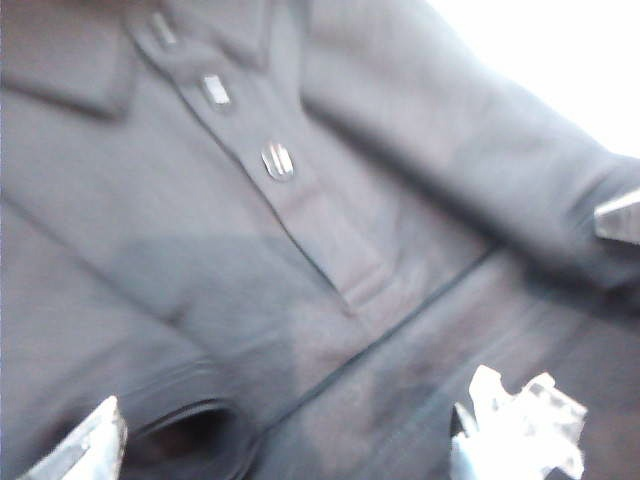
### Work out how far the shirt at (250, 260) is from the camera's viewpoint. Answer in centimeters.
The estimated depth of the shirt at (250, 260) from the camera is 17.7 centimeters.

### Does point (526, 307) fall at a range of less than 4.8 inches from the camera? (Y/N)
N.

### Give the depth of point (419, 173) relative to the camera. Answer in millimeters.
Relative to the camera, point (419, 173) sits at a depth of 219 millimeters.

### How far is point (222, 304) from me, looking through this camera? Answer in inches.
The depth of point (222, 304) is 6.6 inches.

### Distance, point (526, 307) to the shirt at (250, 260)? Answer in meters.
The actual distance between point (526, 307) and the shirt at (250, 260) is close to 0.124 meters.

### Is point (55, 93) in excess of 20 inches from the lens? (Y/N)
N.

